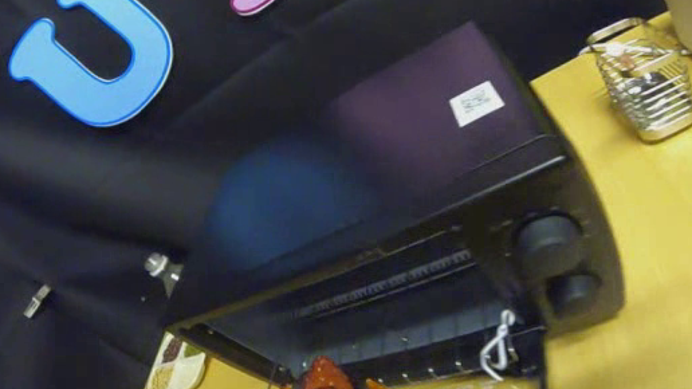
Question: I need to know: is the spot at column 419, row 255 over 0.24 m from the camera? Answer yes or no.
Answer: yes

